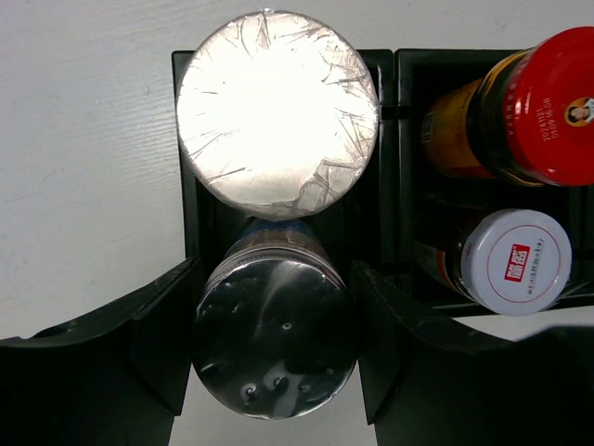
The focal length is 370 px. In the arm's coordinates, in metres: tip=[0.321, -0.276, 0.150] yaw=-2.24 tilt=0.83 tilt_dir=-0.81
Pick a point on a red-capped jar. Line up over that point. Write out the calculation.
Red-capped jar: at (548, 102)
Going straight down, the gripper lands at: (276, 267)
Offset right in the picture ~ 0.112 m
Offset up in the picture ~ 0.068 m
Picture right, in the arm's axes = (cos(yaw), sin(yaw)) = (cos(-2.24), sin(-2.24)) = (-0.620, -0.784)
Picture up, in the arm's axes = (-sin(yaw), cos(yaw)) = (0.784, -0.620)
Move = offset right * picture right + offset up * picture up = 0.112 * (-0.620, -0.784) + 0.068 * (0.784, -0.620) = (-0.016, -0.130) m
New position = tip + move = (0.321, -0.276) + (-0.016, -0.130) = (0.305, -0.406) m
Length of the move = sqrt((-0.016)**2 + (-0.130)**2) = 0.131 m
Lined up before moving (within 0.02 m)? 0.131 >= 0.02, so no
